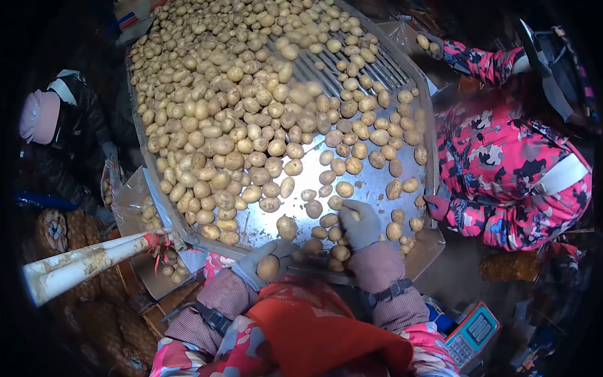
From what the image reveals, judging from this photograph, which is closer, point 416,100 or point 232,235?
point 232,235

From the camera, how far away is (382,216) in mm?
556

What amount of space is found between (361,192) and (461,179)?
344 mm

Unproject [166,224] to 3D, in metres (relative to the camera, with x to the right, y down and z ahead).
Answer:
(-0.417, 0.111, 0.489)

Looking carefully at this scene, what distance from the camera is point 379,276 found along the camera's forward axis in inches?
13.44

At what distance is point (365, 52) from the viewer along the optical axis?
57.4 centimetres

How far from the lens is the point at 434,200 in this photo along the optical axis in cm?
47.8

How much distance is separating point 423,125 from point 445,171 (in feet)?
0.580

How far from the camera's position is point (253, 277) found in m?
0.390

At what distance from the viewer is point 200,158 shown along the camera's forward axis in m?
0.475

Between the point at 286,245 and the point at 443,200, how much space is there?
46.5 cm

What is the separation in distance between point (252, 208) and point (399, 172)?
1.475 ft

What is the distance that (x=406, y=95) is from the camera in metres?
0.552

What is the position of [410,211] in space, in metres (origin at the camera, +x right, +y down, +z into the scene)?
(0.353, 0.077, 0.563)

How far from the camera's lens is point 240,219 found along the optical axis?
1.746 feet

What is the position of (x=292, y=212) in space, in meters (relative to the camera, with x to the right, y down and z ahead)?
(-0.025, 0.066, 0.542)

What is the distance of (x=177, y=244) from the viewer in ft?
1.429

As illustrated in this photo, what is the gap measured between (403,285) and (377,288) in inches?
2.39

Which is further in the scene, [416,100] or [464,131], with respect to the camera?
[416,100]

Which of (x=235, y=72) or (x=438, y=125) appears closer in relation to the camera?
(x=235, y=72)

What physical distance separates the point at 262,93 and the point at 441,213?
61.6cm
